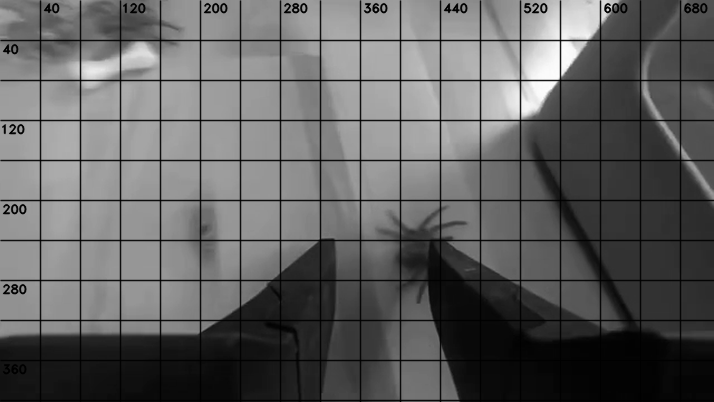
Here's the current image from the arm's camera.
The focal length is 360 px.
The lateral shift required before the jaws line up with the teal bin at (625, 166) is 2.7 inches right.
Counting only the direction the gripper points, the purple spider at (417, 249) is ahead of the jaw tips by 0.4 inches.
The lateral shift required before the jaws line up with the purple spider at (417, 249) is 0.4 inches right.
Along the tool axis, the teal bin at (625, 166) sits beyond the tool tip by 0.2 inches.
